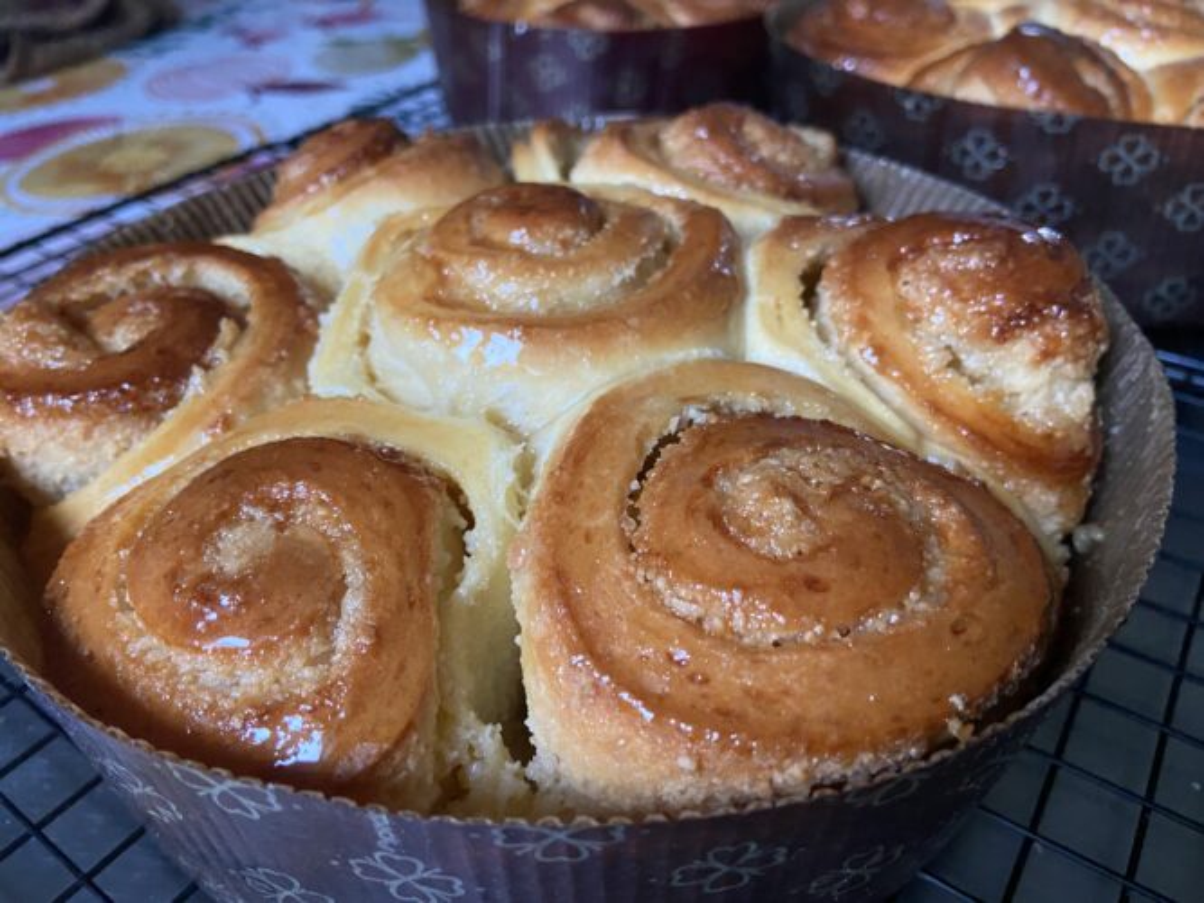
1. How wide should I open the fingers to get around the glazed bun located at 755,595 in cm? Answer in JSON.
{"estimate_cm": 9.0}
